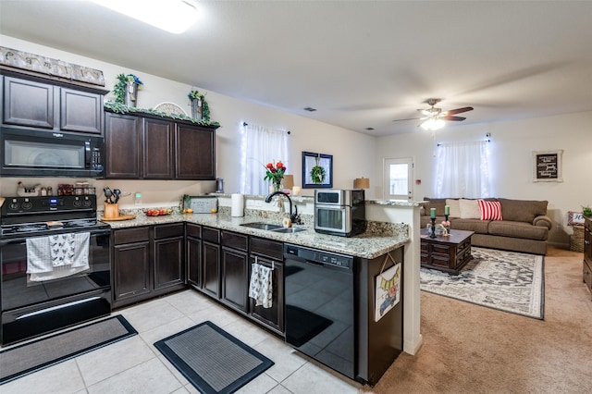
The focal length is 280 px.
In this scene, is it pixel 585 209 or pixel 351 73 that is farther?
pixel 585 209

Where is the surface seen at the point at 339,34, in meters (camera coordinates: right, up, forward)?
(0.42, 1.57, 2.69)

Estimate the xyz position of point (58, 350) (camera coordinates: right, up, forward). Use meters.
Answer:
(-1.89, -1.23, 2.21)

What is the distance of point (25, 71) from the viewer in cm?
247

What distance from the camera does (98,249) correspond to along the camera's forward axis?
2695 millimetres

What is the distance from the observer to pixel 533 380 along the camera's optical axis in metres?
1.91

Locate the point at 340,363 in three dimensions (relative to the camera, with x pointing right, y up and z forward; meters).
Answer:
(0.31, -1.13, 1.90)

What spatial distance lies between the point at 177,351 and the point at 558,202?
7.43 meters

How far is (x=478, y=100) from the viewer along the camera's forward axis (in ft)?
15.3

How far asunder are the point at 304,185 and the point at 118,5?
175 inches

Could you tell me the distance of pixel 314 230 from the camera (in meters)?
2.58

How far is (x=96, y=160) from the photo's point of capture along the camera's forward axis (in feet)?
9.36

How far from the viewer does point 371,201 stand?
2.42m

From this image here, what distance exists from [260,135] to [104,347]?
3740 millimetres

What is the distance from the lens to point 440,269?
13.2 feet

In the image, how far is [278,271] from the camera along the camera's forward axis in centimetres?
230

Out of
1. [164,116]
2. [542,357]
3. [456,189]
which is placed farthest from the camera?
[456,189]

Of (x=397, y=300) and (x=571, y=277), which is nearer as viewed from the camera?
(x=397, y=300)

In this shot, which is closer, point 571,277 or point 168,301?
point 168,301

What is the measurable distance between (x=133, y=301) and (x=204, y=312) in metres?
0.82

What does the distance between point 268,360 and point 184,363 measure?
2.05 feet

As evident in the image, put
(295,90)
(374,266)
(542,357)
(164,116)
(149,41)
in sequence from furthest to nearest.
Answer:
(295,90) > (164,116) > (149,41) > (542,357) > (374,266)

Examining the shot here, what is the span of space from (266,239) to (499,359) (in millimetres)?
2033
